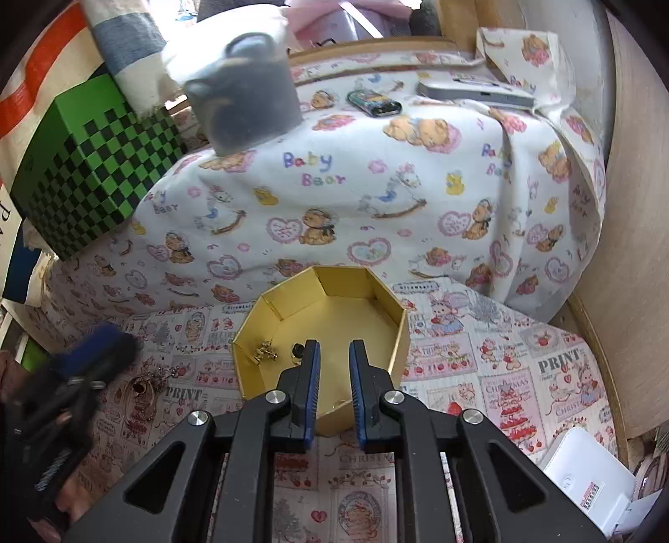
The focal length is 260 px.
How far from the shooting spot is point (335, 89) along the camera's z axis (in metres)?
0.191

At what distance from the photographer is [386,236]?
0.650 feet

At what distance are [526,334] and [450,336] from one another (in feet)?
0.265

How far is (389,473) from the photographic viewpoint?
0.126 meters

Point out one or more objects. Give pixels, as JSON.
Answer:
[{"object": "yellow box", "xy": [376, 300]}, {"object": "keyring", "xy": [142, 386]}]

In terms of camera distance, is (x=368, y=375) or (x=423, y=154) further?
(x=423, y=154)

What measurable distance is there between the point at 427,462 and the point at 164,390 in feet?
0.848

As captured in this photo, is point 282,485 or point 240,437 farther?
point 282,485

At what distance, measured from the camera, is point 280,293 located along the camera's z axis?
0.213 metres

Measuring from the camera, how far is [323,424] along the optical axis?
0.429 feet

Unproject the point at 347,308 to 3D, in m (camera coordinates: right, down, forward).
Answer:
(0.011, 0.023, 0.220)

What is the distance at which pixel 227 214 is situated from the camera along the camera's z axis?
18.2cm

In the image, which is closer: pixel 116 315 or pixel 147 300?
pixel 147 300

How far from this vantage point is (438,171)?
146 millimetres

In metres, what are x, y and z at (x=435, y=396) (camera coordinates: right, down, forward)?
(0.071, 0.081, 0.159)

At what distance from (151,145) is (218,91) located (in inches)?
4.42

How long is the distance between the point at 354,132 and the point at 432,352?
0.165 m

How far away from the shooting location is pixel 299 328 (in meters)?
0.220
